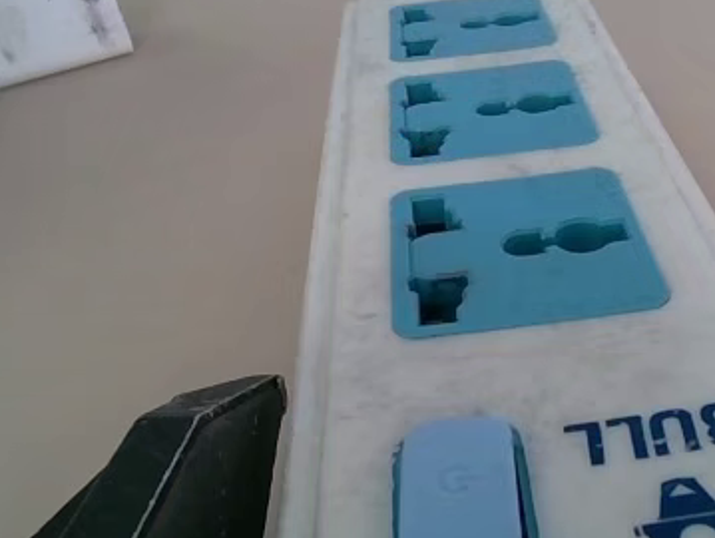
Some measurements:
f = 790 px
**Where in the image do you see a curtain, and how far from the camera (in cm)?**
No curtain in view

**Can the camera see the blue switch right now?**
Yes

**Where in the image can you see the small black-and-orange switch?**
Not in frame

